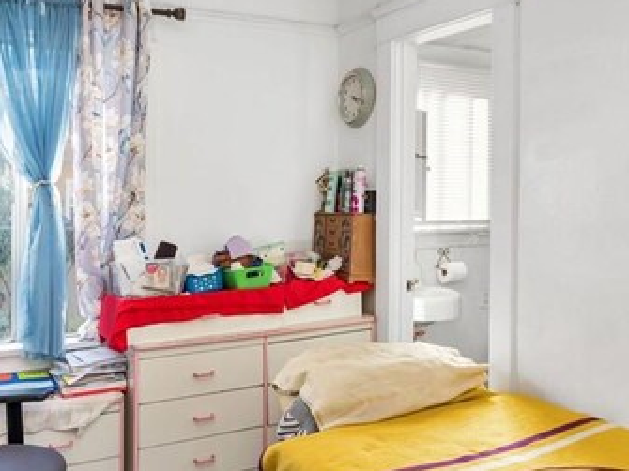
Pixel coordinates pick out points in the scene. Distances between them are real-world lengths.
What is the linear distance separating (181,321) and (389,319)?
1105 millimetres

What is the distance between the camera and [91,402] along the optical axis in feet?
9.94

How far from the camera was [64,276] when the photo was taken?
3.18 metres

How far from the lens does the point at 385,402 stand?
8.05 ft

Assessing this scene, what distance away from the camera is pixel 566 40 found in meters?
2.56

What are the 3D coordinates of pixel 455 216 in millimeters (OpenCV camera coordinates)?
(923, -123, 4492)

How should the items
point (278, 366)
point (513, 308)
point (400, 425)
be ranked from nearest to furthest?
point (400, 425), point (513, 308), point (278, 366)

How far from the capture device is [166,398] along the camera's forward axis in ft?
10.4

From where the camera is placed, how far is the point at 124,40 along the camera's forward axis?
11.0ft

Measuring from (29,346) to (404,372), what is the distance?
1.74 meters

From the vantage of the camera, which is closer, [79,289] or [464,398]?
[464,398]

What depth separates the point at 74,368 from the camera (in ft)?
10.1

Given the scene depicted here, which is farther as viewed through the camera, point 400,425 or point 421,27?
point 421,27

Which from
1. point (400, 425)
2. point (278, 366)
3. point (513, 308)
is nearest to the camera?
point (400, 425)

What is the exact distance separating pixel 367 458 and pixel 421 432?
29cm

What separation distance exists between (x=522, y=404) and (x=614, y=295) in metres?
0.53

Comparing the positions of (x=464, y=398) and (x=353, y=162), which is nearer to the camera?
(x=464, y=398)

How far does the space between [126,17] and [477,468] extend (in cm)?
258

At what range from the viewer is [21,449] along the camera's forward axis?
8.82 ft

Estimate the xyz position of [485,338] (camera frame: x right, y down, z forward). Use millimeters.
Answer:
(1168, 704, 4692)

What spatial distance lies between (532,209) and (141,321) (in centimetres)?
176

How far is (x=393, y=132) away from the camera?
140 inches

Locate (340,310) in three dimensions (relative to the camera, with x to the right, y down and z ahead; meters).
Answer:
(0.14, 0.40, 3.70)
